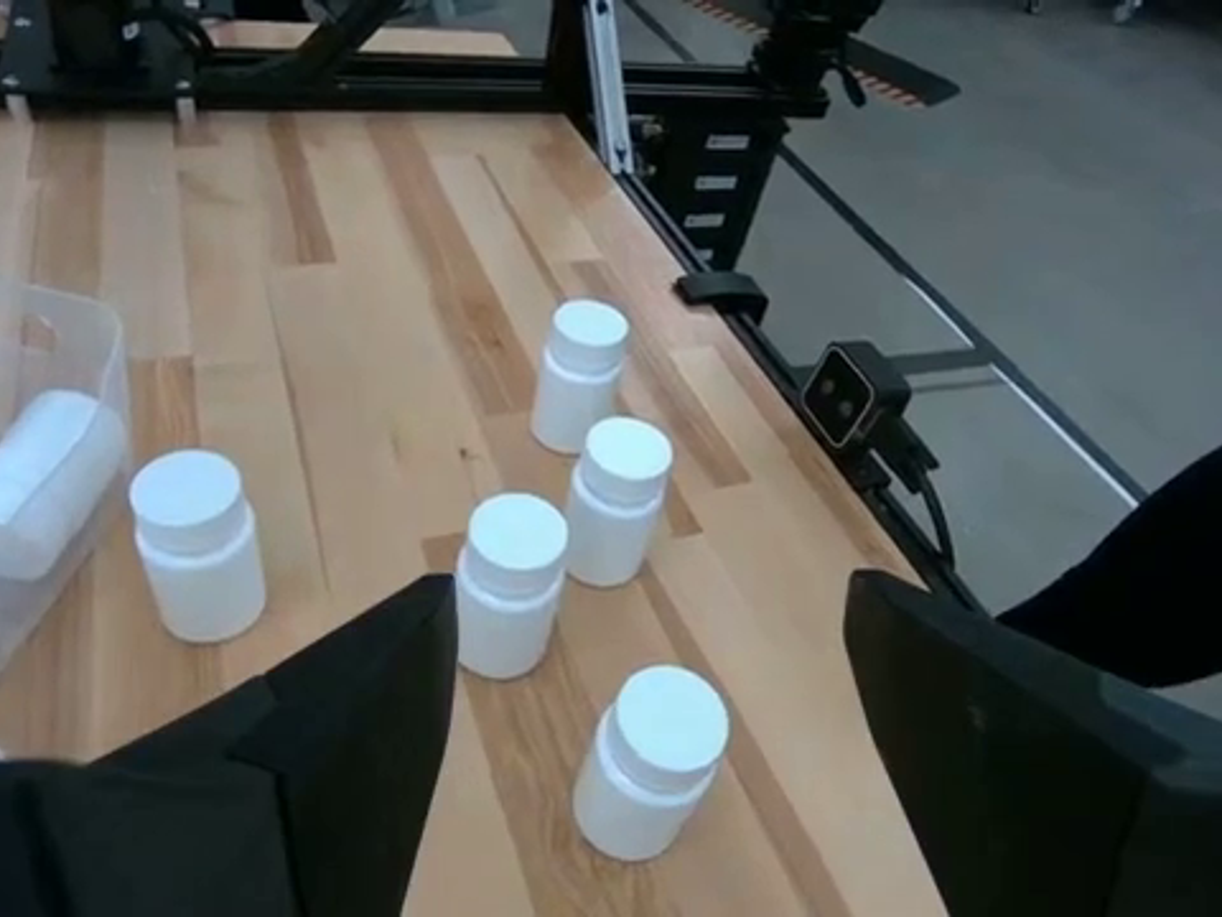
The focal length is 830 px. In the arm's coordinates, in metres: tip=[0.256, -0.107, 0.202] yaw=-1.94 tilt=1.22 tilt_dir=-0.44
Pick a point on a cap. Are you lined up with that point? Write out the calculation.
Cap: pixel (627, 447)
Going straight down, the gripper lands: below the image
Error right in the image ≈ 0.029 m
Error up in the image ≈ 0.189 m
Image right, in the arm's axes = (cos(yaw), sin(yaw)) = (cos(-1.94), sin(-1.94)) = (-0.361, -0.933)
Image up, in the arm's axes = (-sin(yaw), cos(yaw)) = (0.933, -0.361)
Move = error right × image right + error up × image up = 0.029 × (-0.361, -0.933) + 0.189 × (0.933, -0.361) = (0.166, -0.095) m
Target = tip + move = (0.256, -0.107) + (0.166, -0.095) = (0.422, -0.202) m
Distance to move = √(0.166² + (-0.095)²) = 0.191 m
Lined up (within 0.02 m)? 0.191 ≥ 0.02, so no
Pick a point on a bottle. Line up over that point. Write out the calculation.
Bottle: pixel (645, 778)
Going straight down, the gripper lands: below the image
Error right in the image ≈ 0.034 m
Error up in the image ≈ 0.057 m
Image right, in the arm's axes = (cos(yaw), sin(yaw)) = (cos(-1.94), sin(-1.94)) = (-0.361, -0.933)
Image up, in the arm's axes = (-sin(yaw), cos(yaw)) = (0.933, -0.361)
Move = error right × image right + error up × image up = 0.034 × (-0.361, -0.933) + 0.057 × (0.933, -0.361) = (0.041, -0.052) m
Target = tip + move = (0.256, -0.107) + (0.041, -0.052) = (0.297, -0.159) m
Distance to move = √(0.041² + (-0.052)²) = 0.066 m
Lined up already (within 0.02 m)? 0.066 ≥ 0.02, so no
